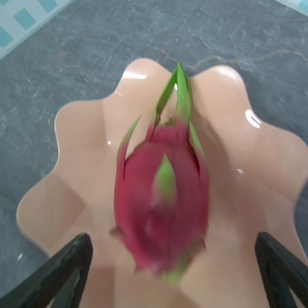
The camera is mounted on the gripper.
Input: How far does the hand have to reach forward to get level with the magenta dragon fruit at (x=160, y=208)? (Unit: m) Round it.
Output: 0.03 meters
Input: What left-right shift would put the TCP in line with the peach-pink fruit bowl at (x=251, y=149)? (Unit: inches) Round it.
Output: right 3 inches
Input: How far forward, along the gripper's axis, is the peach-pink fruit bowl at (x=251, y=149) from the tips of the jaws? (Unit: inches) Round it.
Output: 4 inches
